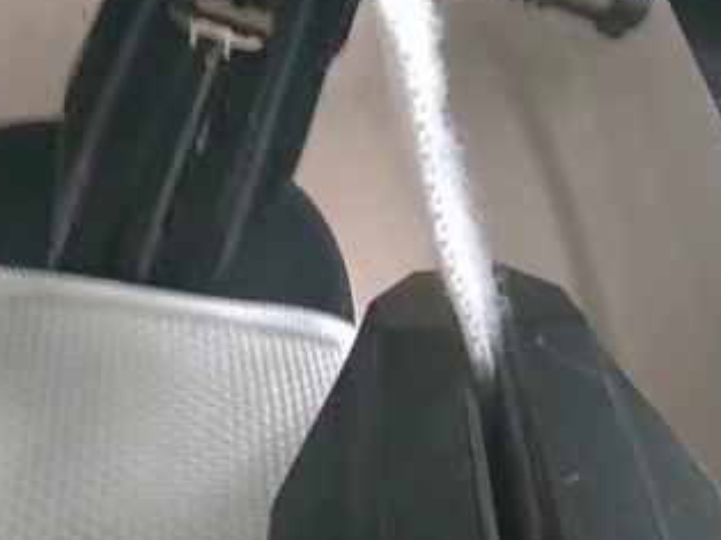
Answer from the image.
Which is closer to where the photo was taken from, the spot at (x=171, y=129) or the spot at (x=14, y=428)?
spot at (x=14, y=428)

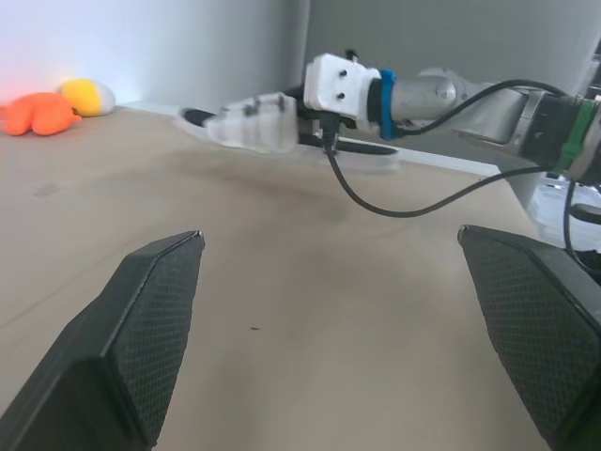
Which is closer to where the photo was taken from, the spot at (x=338, y=415) or the spot at (x=376, y=247)?
spot at (x=338, y=415)

